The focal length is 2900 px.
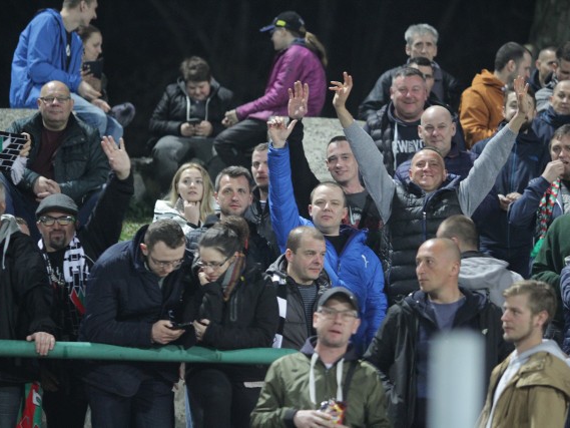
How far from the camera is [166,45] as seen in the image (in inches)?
1181

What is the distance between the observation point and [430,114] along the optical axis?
20.0 metres

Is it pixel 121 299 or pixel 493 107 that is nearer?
pixel 121 299

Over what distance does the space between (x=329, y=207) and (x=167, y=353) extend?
2.52m

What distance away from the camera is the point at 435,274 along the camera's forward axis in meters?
15.4

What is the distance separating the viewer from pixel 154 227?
16253mm

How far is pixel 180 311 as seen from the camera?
16.5 meters

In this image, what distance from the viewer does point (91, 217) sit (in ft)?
60.0

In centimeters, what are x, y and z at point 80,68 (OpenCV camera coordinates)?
(-169, -120, 2407)

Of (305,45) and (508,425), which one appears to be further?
(305,45)

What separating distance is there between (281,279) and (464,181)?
203 centimetres

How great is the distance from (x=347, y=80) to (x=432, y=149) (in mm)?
703

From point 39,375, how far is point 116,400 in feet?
1.87

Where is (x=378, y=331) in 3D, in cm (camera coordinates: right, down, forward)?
(50, 63, 1552)

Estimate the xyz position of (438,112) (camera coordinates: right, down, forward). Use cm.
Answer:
(105, -70, 1996)

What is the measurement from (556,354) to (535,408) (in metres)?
0.40

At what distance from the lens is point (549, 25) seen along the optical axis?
29.9 metres

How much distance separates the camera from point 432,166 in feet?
59.9

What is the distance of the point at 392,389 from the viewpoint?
15310 mm

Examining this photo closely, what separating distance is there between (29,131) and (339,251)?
3.30 meters

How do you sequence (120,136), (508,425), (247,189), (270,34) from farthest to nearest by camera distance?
(270,34) > (120,136) > (247,189) > (508,425)

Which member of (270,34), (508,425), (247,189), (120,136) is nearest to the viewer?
(508,425)

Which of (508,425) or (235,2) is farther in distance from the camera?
(235,2)
